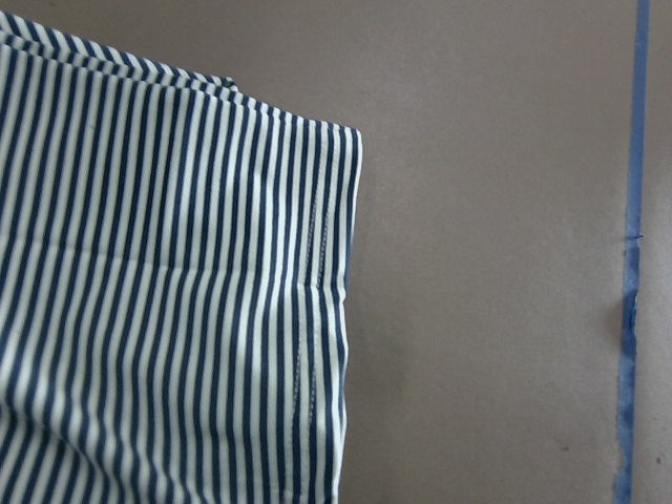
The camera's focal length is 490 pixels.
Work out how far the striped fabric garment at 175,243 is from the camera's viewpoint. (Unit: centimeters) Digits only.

20.7

